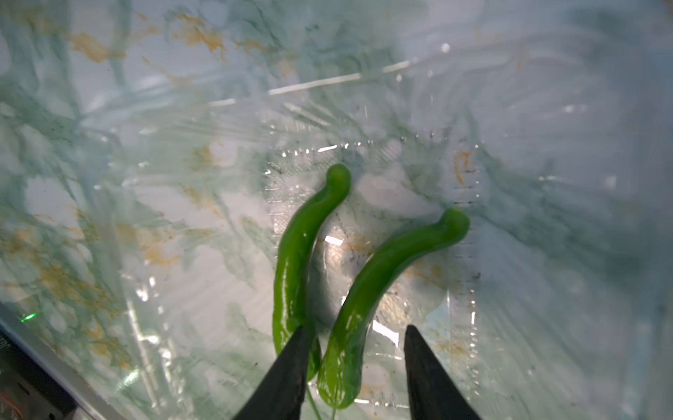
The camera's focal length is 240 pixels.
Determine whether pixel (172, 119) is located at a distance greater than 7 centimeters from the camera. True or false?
true
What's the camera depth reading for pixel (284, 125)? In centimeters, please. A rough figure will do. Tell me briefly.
Close to 11 centimeters.
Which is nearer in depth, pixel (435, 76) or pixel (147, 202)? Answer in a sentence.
Pixel (435, 76) is closest.
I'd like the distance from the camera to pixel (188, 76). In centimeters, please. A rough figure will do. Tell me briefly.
11 centimeters, roughly.
